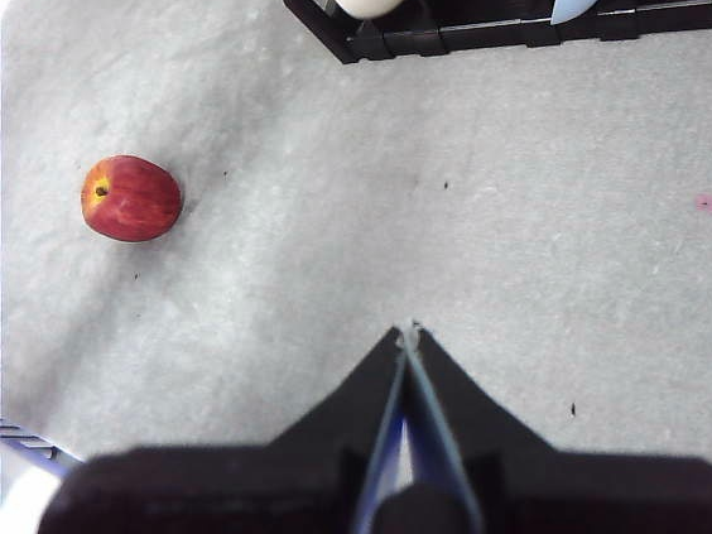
How far in front of the tool tip does the apple sit along the gripper's pointing direction, ignoring sideways offset? Roughly is fine. ~32 cm
how far to strafe and how far to raise or lower to aim at the rack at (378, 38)
Roughly is fine. Left 3 cm, up 5 cm
Along the approach direction, how far must the gripper still advance to reach the rack? Roughly is fine. ~34 cm
